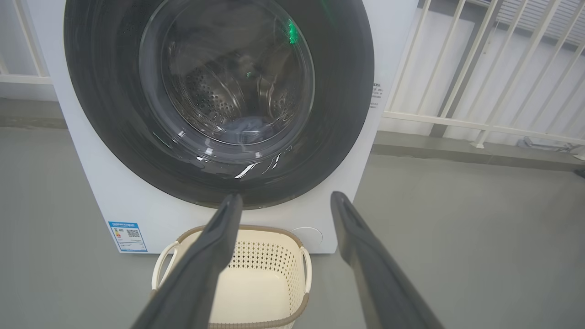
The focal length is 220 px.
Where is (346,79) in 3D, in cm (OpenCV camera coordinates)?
(8.6, -12.9, 35.5)

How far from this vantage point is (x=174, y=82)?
0.403 metres

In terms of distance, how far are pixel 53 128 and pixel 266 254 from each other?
1.227 meters

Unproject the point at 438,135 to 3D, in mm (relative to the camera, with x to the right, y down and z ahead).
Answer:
(1027, -176, 1540)

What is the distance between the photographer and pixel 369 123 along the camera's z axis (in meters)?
0.429

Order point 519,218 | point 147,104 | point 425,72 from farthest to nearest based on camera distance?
point 425,72, point 519,218, point 147,104

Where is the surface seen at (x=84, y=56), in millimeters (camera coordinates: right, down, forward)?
(-282, -142, 288)

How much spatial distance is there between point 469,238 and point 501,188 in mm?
588

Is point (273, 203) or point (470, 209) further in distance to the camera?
point (470, 209)

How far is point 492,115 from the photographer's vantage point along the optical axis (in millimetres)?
1360

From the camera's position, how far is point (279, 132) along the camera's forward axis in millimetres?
442

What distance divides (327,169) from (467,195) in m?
0.988

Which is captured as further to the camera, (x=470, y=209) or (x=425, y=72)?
(x=425, y=72)

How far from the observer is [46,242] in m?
0.543

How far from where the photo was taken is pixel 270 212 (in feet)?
1.677

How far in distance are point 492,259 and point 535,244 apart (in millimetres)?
276

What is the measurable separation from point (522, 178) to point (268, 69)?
167.0cm

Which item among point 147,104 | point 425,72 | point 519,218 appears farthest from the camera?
point 425,72

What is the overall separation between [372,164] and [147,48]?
1102 mm

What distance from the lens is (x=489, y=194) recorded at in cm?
105.6

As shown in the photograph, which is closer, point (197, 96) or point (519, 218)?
point (197, 96)

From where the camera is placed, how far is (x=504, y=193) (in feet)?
3.567

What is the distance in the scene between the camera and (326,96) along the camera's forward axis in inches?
14.94
